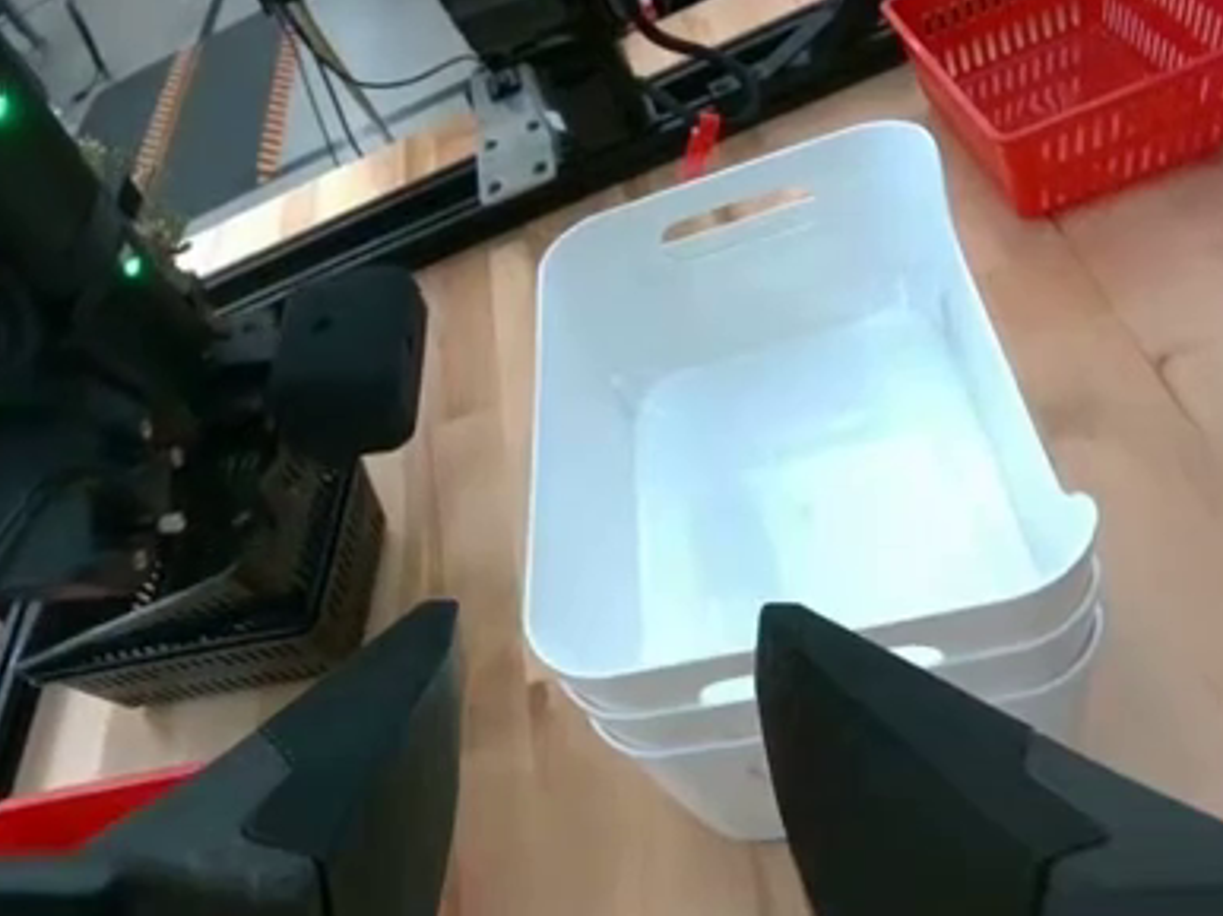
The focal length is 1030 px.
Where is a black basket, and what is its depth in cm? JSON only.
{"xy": [261, 625], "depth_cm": 42.6}
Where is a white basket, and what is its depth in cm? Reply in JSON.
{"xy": [787, 454], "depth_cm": 40.7}
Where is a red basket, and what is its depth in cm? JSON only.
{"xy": [1085, 45], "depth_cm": 52.0}
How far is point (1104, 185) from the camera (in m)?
0.444
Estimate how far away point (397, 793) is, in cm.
7.3
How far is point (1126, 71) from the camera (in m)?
0.497
